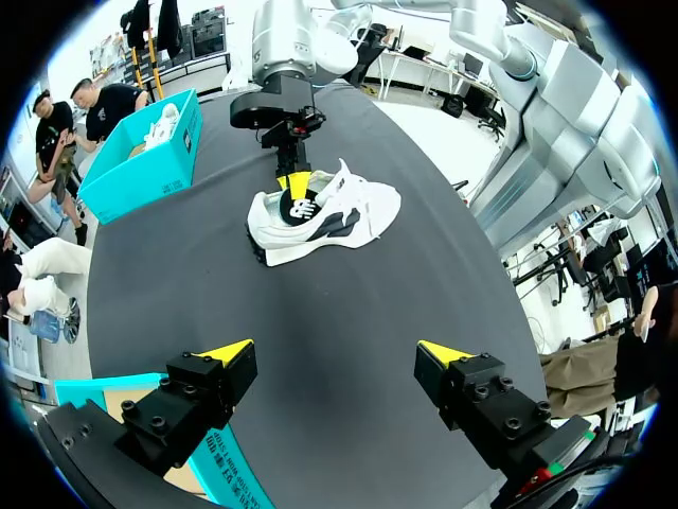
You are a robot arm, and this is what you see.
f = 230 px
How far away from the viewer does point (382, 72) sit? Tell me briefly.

Point (382, 72) appears at a camera distance of 246.2 centimeters.

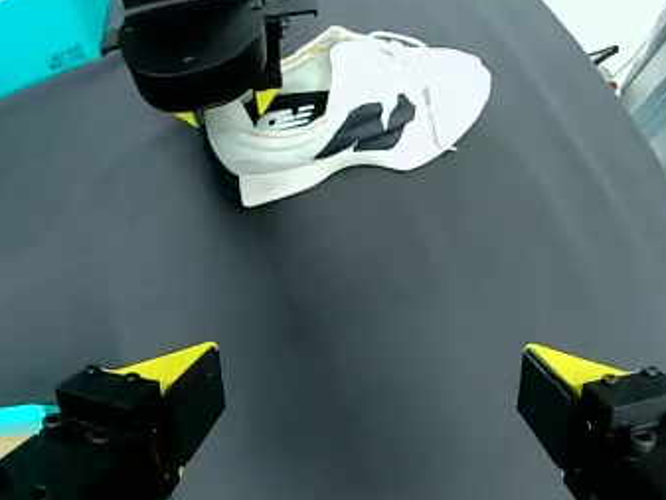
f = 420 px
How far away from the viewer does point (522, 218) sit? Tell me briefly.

Point (522, 218) appears at a camera distance of 38.4 centimeters.

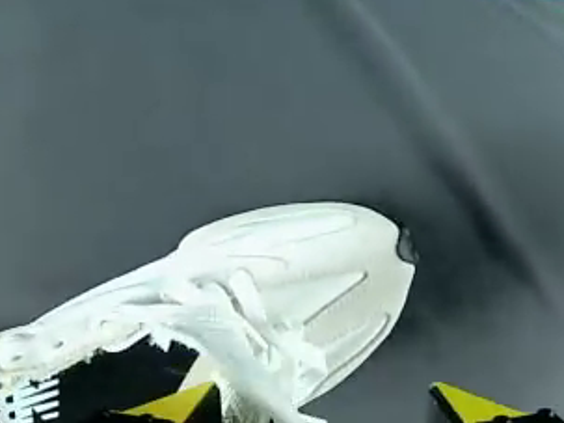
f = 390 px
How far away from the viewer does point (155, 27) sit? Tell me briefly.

Point (155, 27) appears at a camera distance of 23.1 centimeters.

